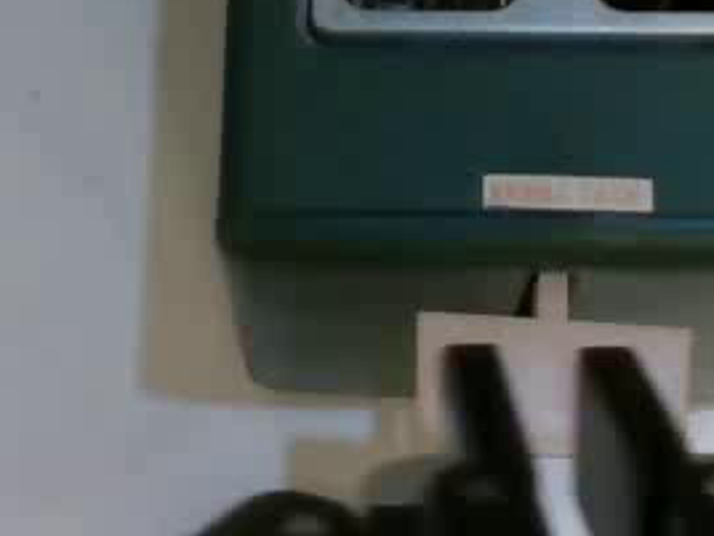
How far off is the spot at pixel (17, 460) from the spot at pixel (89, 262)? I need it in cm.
Roughly 6cm in a straight line.

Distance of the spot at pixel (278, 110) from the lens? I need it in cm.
It's about 30cm away.

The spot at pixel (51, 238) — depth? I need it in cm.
Its depth is about 46cm.

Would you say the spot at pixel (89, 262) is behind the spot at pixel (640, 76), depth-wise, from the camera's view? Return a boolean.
true

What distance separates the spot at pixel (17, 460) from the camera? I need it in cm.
Depth: 44cm.

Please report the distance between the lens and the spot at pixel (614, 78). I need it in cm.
Roughly 30cm from the viewpoint.

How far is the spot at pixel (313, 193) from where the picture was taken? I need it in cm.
I'd estimate 29cm.

